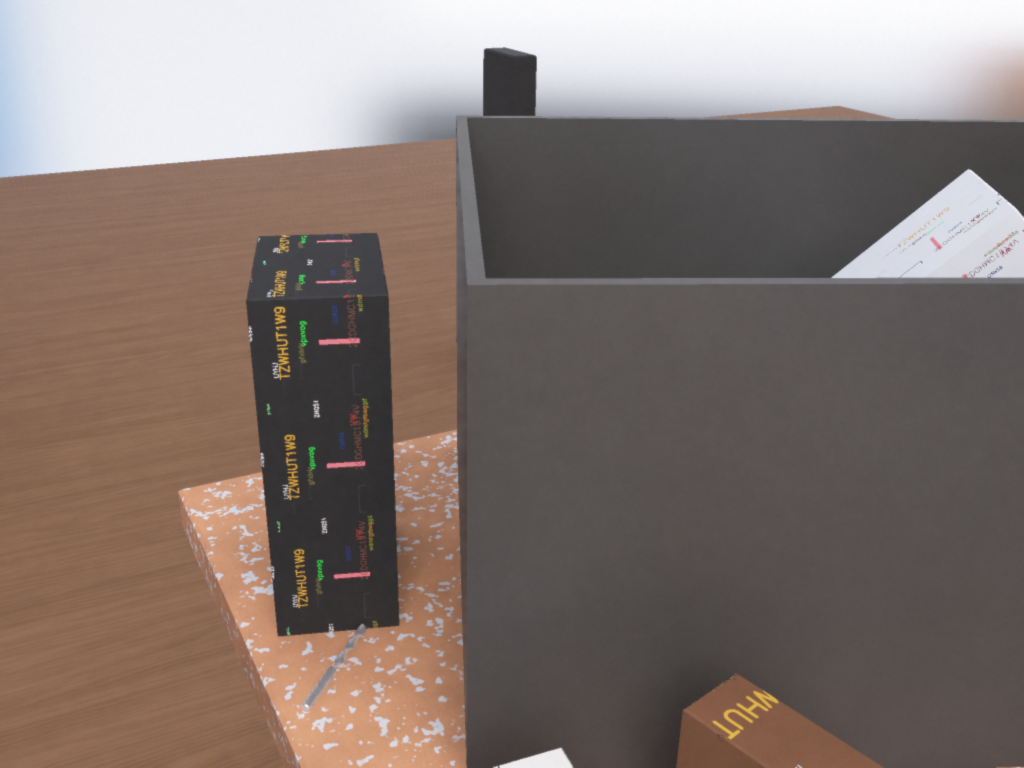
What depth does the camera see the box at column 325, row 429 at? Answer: 47.2 cm
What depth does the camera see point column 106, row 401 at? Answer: 239.7 cm
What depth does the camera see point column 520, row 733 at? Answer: 42.1 cm
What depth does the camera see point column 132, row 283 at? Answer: 313.5 cm
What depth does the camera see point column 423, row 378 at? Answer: 254.7 cm
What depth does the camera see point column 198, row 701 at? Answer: 150.7 cm
